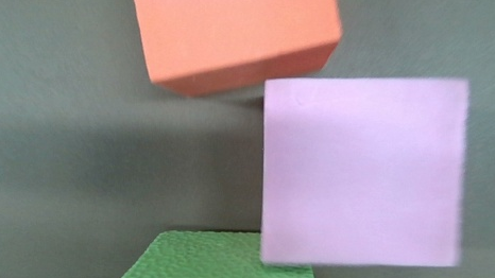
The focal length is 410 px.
width of the light pink block?

I'd estimate 0.061 meters.

